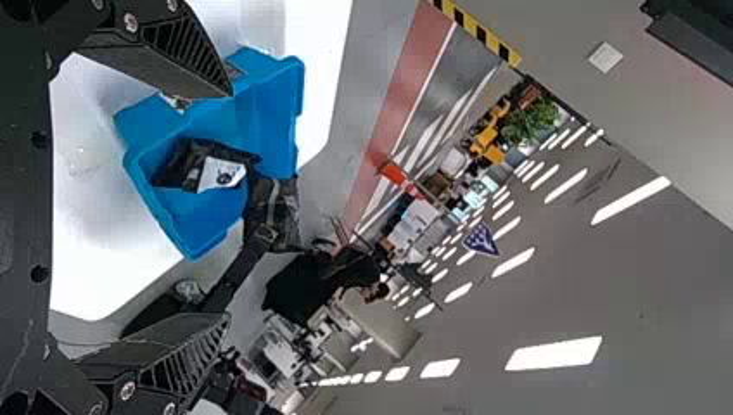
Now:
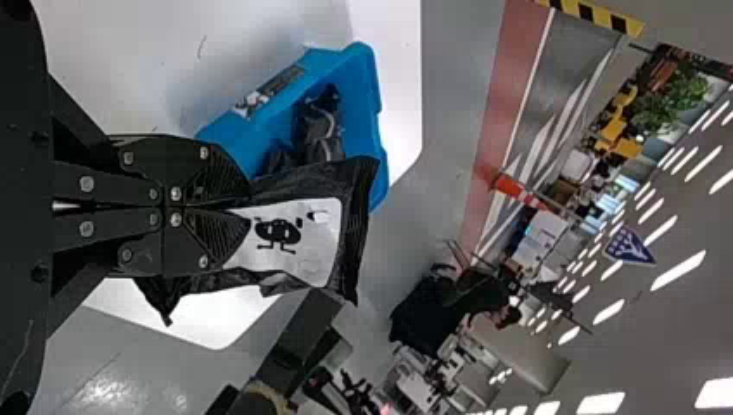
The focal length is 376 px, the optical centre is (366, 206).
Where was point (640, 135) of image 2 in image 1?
[505, 145]
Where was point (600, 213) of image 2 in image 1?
[465, 206]
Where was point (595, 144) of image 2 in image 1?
[471, 146]
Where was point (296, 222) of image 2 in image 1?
moved
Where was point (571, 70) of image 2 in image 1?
[462, 76]
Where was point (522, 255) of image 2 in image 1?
[397, 236]
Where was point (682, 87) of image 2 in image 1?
[541, 110]
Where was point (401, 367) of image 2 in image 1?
[270, 335]
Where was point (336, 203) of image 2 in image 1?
moved
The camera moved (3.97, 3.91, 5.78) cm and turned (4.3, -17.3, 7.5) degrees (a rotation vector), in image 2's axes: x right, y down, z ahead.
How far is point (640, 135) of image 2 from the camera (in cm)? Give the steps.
Same point in image 1: (505, 145)
Lens distortion: small
Without the rotation = (505, 145) rotated by (-4.3, 17.3, -7.5) degrees = (642, 137)
Disparity in x = 642 − 640 = 2 px, too small to triangulate
Estimated depth ≈ 914.6 cm
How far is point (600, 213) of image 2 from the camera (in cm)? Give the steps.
Same point in image 1: (465, 206)
Lens distortion: small
Without the rotation = (465, 206) rotated by (-4.3, 17.3, -7.5) degrees = (602, 213)
Disparity in x = 602 − 600 = 2 px, too small to triangulate
Estimated depth ≈ 910.2 cm
